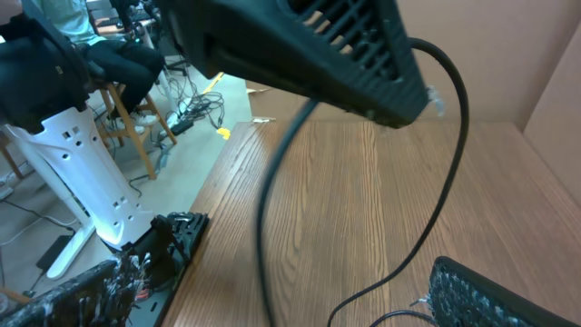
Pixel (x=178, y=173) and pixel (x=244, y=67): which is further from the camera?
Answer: pixel (x=178, y=173)
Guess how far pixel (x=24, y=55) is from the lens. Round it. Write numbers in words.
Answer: twenty-seven centimetres
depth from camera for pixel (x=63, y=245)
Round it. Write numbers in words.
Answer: one hundred sixty-seven centimetres
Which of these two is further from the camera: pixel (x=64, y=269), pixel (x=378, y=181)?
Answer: pixel (x=64, y=269)
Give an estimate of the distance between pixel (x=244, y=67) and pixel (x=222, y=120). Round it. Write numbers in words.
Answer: two hundred seventy-five centimetres
